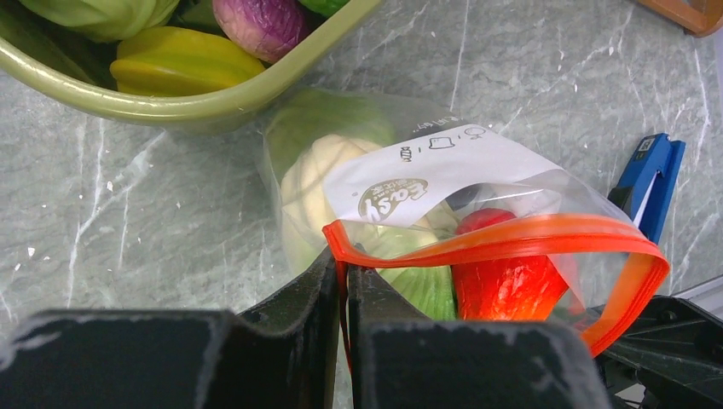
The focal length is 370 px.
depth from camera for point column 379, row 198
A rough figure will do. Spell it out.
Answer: Fifteen centimetres.
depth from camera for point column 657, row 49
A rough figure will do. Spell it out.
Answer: Forty-six centimetres.
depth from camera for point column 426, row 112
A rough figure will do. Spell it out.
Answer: Thirty-five centimetres.
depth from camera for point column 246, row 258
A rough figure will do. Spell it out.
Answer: Thirty-one centimetres.
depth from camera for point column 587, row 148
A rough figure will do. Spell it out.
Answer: Forty-two centimetres.
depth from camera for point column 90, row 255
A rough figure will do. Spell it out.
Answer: Twenty-seven centimetres.
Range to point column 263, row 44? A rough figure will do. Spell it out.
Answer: Twenty-three centimetres.
